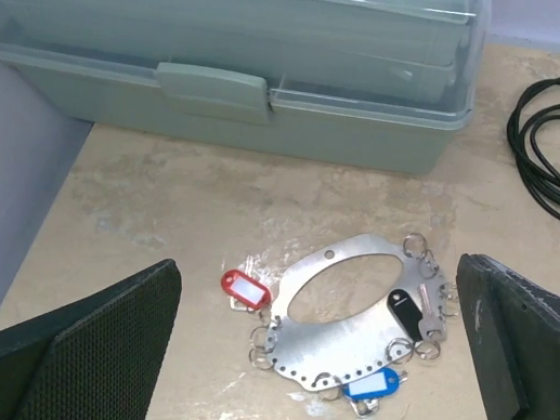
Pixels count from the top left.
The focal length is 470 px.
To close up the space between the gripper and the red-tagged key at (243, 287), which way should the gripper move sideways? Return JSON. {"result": "left"}
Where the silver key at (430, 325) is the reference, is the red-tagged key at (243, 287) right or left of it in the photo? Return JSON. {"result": "left"}
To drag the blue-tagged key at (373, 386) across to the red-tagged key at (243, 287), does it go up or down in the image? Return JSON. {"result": "up"}
